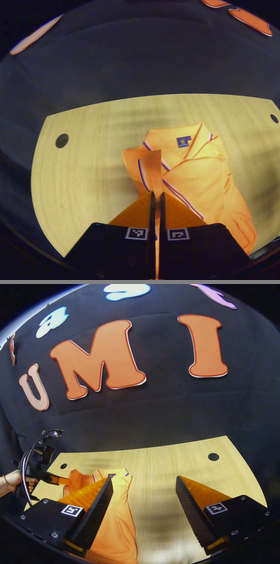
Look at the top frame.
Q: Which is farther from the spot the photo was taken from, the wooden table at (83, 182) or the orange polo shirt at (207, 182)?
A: wooden table
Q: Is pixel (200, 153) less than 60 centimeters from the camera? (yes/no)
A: Yes.
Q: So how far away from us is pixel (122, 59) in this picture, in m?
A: 0.266
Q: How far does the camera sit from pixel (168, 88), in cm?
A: 38.2
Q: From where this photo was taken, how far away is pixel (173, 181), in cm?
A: 25.1
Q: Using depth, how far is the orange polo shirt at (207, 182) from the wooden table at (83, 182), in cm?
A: 31.2
